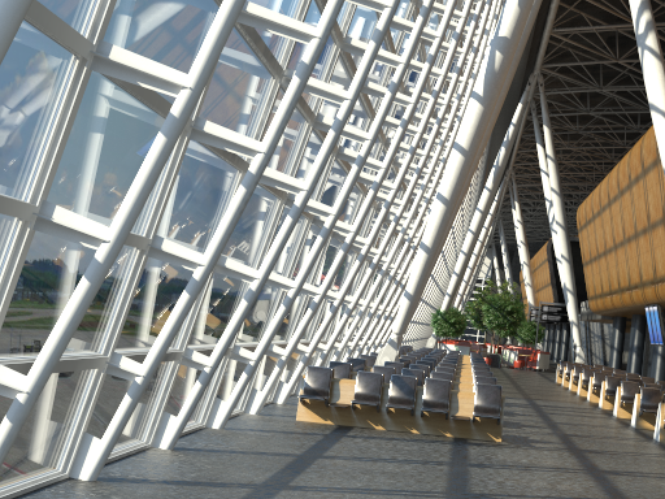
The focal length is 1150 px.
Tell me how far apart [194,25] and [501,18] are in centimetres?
1562

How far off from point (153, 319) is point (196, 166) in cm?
161

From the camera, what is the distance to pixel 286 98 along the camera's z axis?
10306 mm

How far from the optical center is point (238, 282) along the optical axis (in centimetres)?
1498

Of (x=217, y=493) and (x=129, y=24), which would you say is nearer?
(x=129, y=24)

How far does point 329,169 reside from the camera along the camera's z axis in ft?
60.7

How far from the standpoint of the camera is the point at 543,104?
56.0 meters

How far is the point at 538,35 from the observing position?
49190 millimetres

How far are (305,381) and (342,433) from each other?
1668 millimetres

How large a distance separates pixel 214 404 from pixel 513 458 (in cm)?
417

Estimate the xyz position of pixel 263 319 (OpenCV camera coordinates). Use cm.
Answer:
(-106, 108, 1765)

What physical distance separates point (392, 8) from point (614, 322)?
41230 mm

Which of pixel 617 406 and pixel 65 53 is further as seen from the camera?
pixel 617 406

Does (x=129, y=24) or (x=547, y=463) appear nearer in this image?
(x=129, y=24)

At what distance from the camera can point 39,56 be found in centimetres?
718

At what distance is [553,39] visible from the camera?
193ft

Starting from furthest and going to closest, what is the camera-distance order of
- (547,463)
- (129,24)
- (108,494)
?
(547,463) > (108,494) > (129,24)

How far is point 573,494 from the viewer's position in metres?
12.3

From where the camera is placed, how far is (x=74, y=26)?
24.7 feet

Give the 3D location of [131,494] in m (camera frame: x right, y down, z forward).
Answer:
(-1.71, 2.09, 9.77)

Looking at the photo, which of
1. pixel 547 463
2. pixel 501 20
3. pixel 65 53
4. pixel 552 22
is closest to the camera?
pixel 65 53

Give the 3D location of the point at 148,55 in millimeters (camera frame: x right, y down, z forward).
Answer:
(-1390, -1465, 8987)

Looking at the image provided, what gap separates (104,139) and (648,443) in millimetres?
14020
